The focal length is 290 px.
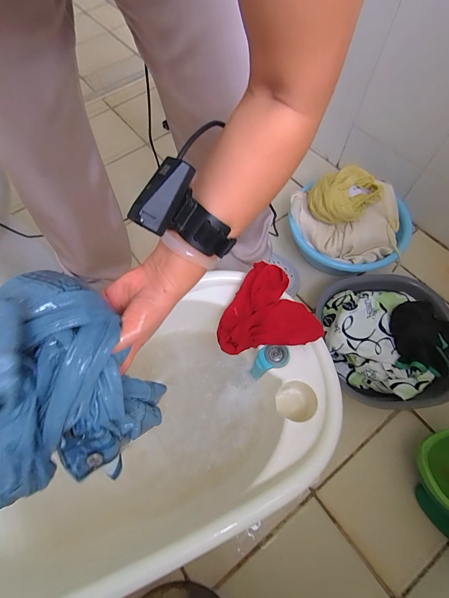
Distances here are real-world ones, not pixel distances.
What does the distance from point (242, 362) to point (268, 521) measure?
33.0 centimetres

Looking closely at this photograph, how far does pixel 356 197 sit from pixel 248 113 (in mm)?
521

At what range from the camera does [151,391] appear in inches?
15.41

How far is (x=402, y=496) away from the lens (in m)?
0.64

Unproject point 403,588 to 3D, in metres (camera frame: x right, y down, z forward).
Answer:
(0.341, 0.553, 0.562)

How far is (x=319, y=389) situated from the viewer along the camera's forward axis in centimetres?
51.9

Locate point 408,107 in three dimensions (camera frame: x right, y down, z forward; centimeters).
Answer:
(46.8, -49.0, 75.7)

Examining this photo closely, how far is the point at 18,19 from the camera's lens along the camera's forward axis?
0.38 m

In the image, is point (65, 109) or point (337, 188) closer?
point (65, 109)

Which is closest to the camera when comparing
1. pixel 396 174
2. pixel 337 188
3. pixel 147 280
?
pixel 147 280

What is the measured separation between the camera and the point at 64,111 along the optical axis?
47.9cm

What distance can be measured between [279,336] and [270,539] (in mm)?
433

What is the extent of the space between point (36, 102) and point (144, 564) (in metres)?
0.80

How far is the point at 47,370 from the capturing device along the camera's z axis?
0.804 feet

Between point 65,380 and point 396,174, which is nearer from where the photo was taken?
point 65,380

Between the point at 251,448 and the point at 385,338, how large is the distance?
361mm

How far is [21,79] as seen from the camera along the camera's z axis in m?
0.41

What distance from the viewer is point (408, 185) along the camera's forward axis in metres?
0.85

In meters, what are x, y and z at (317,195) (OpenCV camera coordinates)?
(0.231, -0.261, 0.735)

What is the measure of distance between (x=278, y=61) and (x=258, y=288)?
1.249 ft

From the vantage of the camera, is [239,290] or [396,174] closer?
[239,290]

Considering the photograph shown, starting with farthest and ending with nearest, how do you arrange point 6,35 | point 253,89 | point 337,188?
1. point 337,188
2. point 6,35
3. point 253,89

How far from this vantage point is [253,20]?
19.5 centimetres
